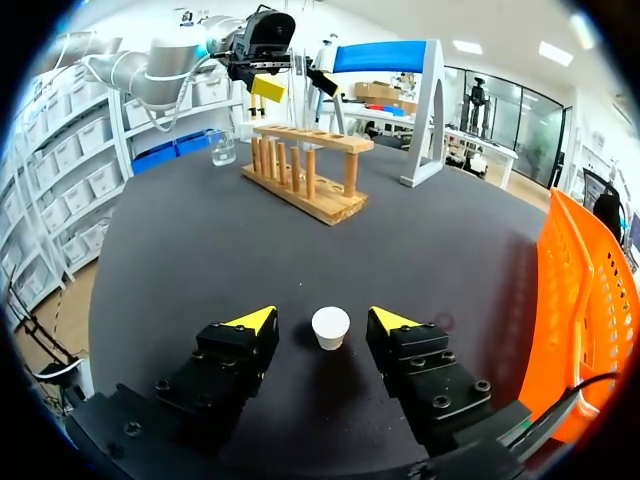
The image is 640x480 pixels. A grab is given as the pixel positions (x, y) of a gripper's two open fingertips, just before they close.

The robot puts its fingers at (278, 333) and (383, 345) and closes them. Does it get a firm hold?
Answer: Yes

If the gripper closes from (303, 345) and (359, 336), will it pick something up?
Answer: Yes

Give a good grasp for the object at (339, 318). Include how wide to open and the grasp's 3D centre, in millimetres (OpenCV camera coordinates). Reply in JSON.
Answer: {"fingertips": [[297, 335], [364, 336]], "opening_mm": 43, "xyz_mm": [4, 66, 123]}

